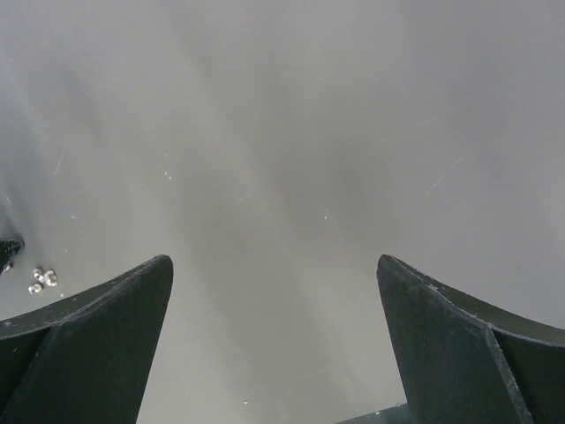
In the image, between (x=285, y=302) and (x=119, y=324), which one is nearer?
(x=119, y=324)

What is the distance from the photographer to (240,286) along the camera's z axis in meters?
0.281

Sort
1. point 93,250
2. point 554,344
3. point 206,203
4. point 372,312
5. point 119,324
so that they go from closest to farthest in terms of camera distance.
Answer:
point 554,344, point 119,324, point 372,312, point 206,203, point 93,250

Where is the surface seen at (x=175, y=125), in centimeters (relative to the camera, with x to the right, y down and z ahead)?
(-8.7, -7.2, 28.0)

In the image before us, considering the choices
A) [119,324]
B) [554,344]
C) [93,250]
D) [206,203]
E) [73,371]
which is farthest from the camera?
[93,250]

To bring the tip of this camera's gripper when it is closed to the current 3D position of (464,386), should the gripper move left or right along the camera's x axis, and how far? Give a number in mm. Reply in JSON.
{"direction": "right", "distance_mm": 46}

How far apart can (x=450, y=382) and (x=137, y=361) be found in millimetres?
94

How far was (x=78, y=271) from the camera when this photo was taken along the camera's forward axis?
325mm

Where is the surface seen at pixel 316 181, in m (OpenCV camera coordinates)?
(0.025, -0.025, 0.255)

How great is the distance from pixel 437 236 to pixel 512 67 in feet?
0.377

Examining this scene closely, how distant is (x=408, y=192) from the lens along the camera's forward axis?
238 millimetres

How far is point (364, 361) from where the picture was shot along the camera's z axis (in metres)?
0.262

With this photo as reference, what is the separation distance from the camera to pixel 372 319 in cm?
25.6

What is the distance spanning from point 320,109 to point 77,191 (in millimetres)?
232

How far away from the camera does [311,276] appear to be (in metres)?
0.264

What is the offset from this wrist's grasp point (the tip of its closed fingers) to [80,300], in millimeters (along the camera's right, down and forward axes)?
(-51, 3, -55)

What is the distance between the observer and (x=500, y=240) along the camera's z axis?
0.742ft

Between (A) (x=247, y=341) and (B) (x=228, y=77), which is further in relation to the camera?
(A) (x=247, y=341)

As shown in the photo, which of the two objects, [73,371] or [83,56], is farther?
[83,56]

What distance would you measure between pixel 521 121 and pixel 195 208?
23.8 centimetres

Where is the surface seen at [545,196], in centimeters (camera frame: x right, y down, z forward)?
(16.6, -1.2, 21.6)

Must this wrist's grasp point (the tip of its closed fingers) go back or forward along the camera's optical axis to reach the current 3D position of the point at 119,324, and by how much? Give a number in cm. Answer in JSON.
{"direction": "back", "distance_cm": 4.7}

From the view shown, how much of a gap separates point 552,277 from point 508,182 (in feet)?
0.222

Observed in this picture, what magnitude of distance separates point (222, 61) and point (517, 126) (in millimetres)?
209

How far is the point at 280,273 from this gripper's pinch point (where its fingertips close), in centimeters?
12.5

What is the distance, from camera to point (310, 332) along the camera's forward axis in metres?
0.270

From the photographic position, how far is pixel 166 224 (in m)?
0.293
